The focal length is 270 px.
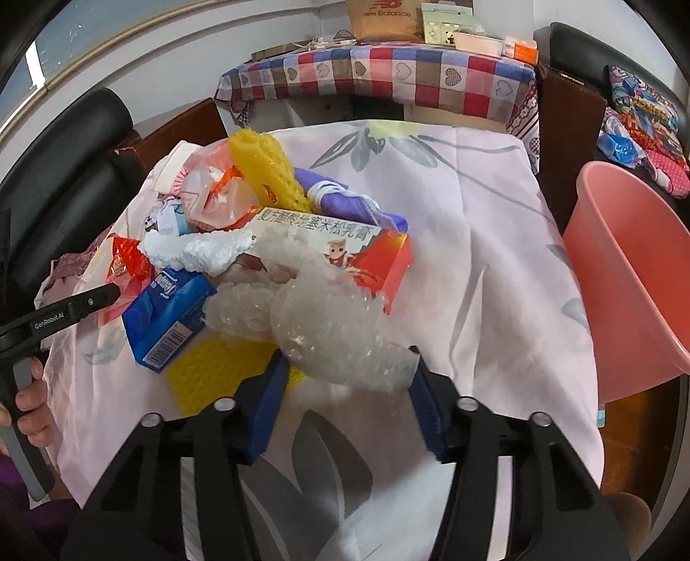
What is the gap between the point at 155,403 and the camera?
12.8 cm

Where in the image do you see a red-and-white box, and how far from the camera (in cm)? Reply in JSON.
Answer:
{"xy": [345, 245], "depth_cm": 13.7}

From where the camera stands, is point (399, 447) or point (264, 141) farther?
point (264, 141)

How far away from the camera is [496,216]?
0.167 m

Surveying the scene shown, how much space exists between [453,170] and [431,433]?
0.204 meters

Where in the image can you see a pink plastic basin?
(625, 276)

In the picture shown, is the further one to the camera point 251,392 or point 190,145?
point 190,145

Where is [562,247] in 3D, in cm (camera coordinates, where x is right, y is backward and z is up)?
(15.4, -14.1, 2.7)

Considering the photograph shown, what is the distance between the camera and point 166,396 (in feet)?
0.427

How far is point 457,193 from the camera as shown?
185mm

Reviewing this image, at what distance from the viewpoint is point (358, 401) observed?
11.8 centimetres

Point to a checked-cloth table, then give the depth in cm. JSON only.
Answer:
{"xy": [389, 73], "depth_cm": 61.2}

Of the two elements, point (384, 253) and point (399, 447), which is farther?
point (384, 253)

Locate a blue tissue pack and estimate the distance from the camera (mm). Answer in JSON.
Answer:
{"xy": [168, 315], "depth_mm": 135}

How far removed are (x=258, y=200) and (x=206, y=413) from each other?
5.67 inches

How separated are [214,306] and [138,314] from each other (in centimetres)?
7.4

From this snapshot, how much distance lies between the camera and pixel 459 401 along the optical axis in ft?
0.244

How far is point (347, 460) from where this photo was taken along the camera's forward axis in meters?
0.102

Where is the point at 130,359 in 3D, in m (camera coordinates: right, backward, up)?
(-0.166, -0.149, -0.058)

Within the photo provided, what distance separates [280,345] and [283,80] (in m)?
1.107

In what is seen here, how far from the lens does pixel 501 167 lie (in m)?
0.193
